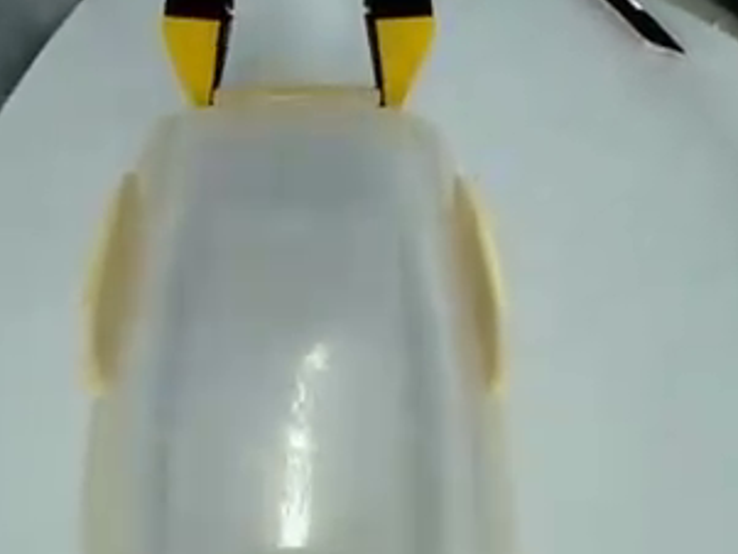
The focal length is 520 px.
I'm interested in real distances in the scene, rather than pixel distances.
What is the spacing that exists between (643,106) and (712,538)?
0.327 m

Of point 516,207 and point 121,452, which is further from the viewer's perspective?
point 516,207

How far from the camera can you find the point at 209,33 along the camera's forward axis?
0.161m

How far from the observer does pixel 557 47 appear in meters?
0.398

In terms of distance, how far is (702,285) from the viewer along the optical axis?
0.898 ft

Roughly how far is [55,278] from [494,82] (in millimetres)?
299

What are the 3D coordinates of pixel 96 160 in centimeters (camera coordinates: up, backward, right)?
(7.2, -25.6, -14.5)

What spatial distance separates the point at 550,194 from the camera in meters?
0.284

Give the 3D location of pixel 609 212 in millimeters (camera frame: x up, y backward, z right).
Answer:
(46, -288, 143)

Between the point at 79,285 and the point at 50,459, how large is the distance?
82mm

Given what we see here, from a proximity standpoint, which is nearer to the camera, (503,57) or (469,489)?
(469,489)

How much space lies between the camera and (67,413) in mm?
179

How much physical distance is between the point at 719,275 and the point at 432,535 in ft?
0.843

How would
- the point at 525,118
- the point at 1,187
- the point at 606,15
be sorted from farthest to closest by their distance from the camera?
the point at 606,15 > the point at 525,118 > the point at 1,187

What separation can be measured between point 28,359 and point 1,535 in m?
0.078

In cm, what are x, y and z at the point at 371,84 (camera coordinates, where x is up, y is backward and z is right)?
(12.3, -31.4, 0.5)

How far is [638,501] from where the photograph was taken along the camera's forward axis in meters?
0.194

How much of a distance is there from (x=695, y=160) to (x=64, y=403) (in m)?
0.447

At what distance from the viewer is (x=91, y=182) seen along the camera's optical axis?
0.811 ft

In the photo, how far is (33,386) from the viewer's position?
0.182m

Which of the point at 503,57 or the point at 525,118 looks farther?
the point at 503,57

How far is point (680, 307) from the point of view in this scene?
0.851 ft

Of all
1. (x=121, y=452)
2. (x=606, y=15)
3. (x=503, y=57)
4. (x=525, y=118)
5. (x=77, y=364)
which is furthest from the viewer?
(x=606, y=15)
